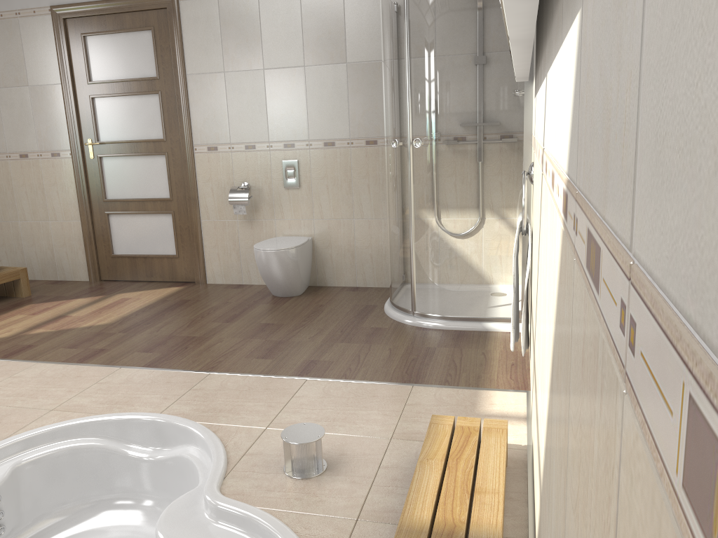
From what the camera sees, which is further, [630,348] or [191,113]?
[191,113]

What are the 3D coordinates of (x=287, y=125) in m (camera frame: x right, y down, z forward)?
(-0.51, -1.02, 4.43)

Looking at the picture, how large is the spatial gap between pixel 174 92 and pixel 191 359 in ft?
7.54

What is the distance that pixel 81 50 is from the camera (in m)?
4.71

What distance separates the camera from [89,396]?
2.82 meters

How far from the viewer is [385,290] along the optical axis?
14.6 feet

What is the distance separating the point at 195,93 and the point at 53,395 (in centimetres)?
252

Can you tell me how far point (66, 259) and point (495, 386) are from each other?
392cm

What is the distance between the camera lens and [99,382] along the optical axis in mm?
2976

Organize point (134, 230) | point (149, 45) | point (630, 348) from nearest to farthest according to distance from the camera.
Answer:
point (630, 348)
point (149, 45)
point (134, 230)

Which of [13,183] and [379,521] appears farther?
[13,183]

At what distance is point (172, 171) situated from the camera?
15.6 feet

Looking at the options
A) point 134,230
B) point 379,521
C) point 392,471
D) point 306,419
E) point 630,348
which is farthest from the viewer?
point 134,230

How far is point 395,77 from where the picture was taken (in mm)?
3441

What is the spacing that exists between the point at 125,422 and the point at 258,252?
5.88 feet

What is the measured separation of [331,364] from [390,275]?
963mm

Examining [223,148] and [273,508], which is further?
[223,148]

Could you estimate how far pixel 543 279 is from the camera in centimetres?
134

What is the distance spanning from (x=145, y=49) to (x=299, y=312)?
91.9 inches

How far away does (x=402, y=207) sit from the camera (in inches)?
141

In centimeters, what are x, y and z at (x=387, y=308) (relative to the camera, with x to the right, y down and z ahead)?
(18, 25, 387)

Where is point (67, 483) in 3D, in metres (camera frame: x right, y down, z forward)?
(-1.17, 0.86, 2.50)

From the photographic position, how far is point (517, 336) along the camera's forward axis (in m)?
2.97
